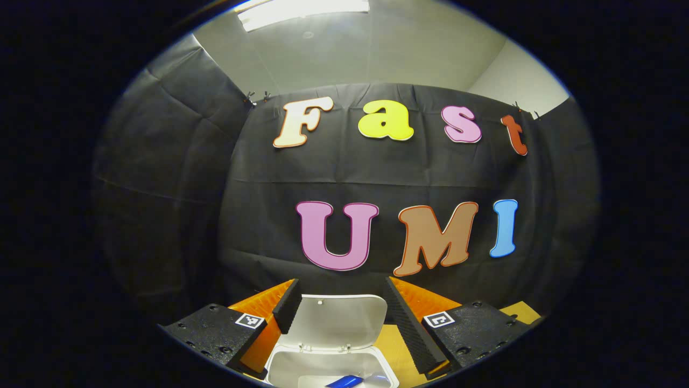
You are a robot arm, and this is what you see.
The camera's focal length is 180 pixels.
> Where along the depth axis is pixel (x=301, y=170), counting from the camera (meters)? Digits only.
0.659
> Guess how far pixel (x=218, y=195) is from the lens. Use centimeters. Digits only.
64.0
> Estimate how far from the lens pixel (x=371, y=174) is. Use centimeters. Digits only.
59.6
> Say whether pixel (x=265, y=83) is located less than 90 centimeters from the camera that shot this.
no
